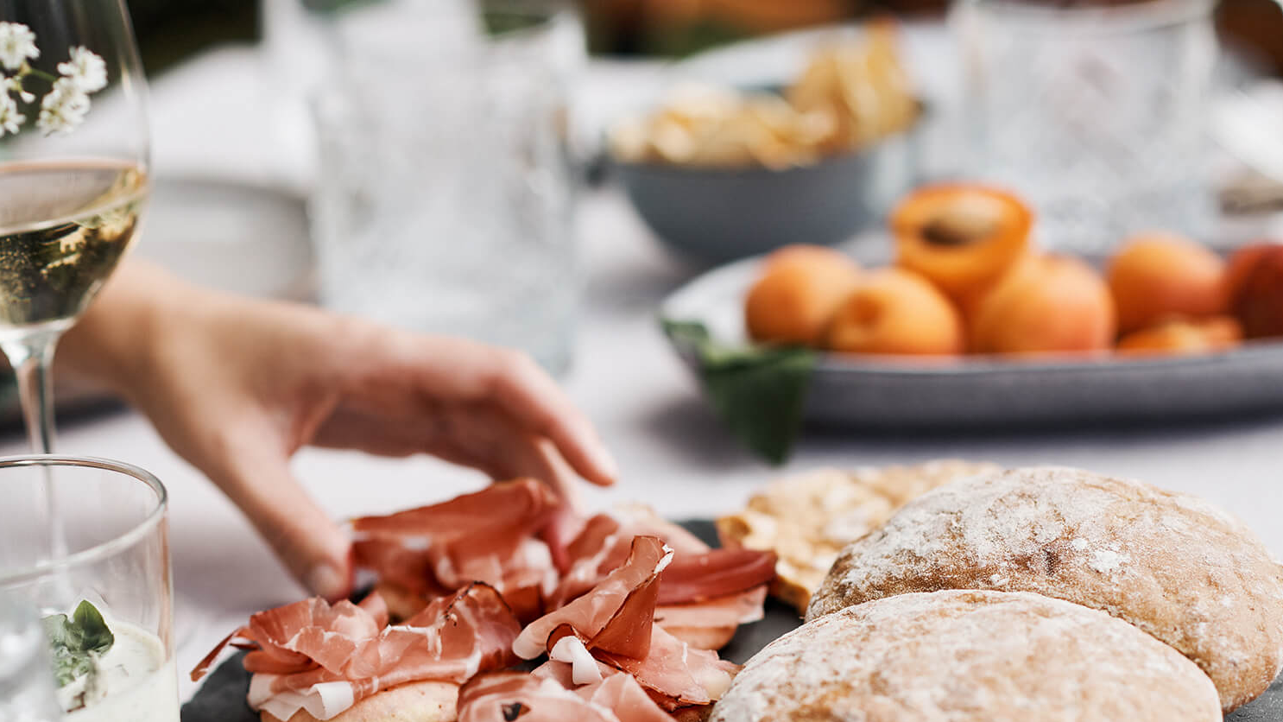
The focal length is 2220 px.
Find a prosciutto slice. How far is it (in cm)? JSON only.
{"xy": [367, 650], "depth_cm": 59.7}
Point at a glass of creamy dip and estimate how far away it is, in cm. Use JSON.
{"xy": [85, 622], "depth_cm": 52.1}
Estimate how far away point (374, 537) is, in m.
0.69
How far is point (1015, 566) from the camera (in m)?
0.58
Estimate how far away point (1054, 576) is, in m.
0.57
